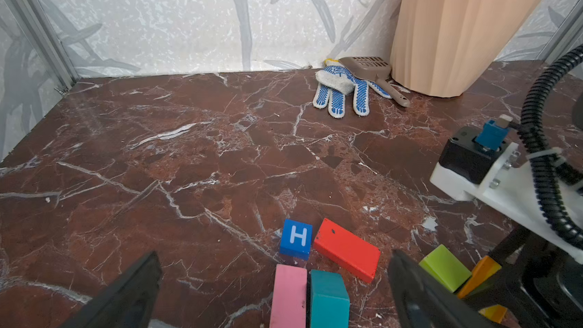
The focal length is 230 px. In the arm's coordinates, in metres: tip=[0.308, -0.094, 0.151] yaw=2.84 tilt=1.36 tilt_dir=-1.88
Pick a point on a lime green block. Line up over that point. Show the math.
Lime green block: at (440, 263)
Spot straight below the gripper: below the image
Gap right in the image ≈ 0.167 m
Gap up in the image ≈ 0.056 m
Image right, in the arm's axes = (cos(yaw), sin(yaw)) = (cos(2.84), sin(2.84)) = (-0.955, 0.297)
Image up, in the arm's axes = (-sin(yaw), cos(yaw)) = (-0.297, -0.955)
Move = gap right · image right + gap up · image up = 0.167 · (-0.955, 0.297) + 0.056 · (-0.297, -0.955) = (-0.176, -0.004) m
New position = tip + move = (0.308, -0.094) + (-0.176, -0.004) = (0.132, -0.098) m
Distance to move = √((-0.176)² + (-0.004)²) = 0.176 m
Lined up already (within 0.02 m)? 0.176 ≥ 0.02, so no
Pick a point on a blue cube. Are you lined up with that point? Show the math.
Blue cube: at (295, 237)
Spot straight below the gripper: below the image
Gap right in the image ≈ 0.030 m
Gap up in the image ≈ 0.079 m
Image right, in the arm's axes = (cos(yaw), sin(yaw)) = (cos(2.84), sin(2.84)) = (-0.955, 0.297)
Image up, in the arm's axes = (-sin(yaw), cos(yaw)) = (-0.297, -0.955)
Move = gap right · image right + gap up · image up = 0.030 · (-0.955, 0.297) + 0.079 · (-0.297, -0.955) = (-0.052, -0.067) m
New position = tip + move = (0.308, -0.094) + (-0.052, -0.067) = (0.256, -0.161) m
Distance to move = √((-0.052)² + (-0.067)²) = 0.085 m
Lined up (within 0.02 m)? 0.085 ≥ 0.02, so no
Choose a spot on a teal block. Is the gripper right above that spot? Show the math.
Teal block: at (330, 299)
Spot straight below the gripper: below the image
Gap right in the image ≈ 0.052 m
Gap up in the image ≈ 0.025 m
Image right, in the arm's axes = (cos(yaw), sin(yaw)) = (cos(2.84), sin(2.84)) = (-0.955, 0.297)
Image up, in the arm's axes = (-sin(yaw), cos(yaw)) = (-0.297, -0.955)
Move = gap right · image right + gap up · image up = 0.052 · (-0.955, 0.297) + 0.025 · (-0.297, -0.955) = (-0.057, -0.008) m
New position = tip + move = (0.308, -0.094) + (-0.057, -0.008) = (0.251, -0.102) m
Distance to move = √((-0.057)² + (-0.008)²) = 0.058 m
Lined up (within 0.02 m)? 0.058 ≥ 0.02, so no
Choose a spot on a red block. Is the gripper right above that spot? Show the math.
Red block: at (355, 254)
Spot straight below the gripper: below the image
Gap right in the image ≈ 0.087 m
Gap up in the image ≈ 0.064 m
Image right, in the arm's axes = (cos(yaw), sin(yaw)) = (cos(2.84), sin(2.84)) = (-0.955, 0.297)
Image up, in the arm's axes = (-sin(yaw), cos(yaw)) = (-0.297, -0.955)
Move = gap right · image right + gap up · image up = 0.087 · (-0.955, 0.297) + 0.064 · (-0.297, -0.955) = (-0.102, -0.035) m
New position = tip + move = (0.308, -0.094) + (-0.102, -0.035) = (0.206, -0.129) m
Distance to move = √((-0.102)² + (-0.035)²) = 0.108 m
Lined up (within 0.02 m)? 0.108 ≥ 0.02, so no
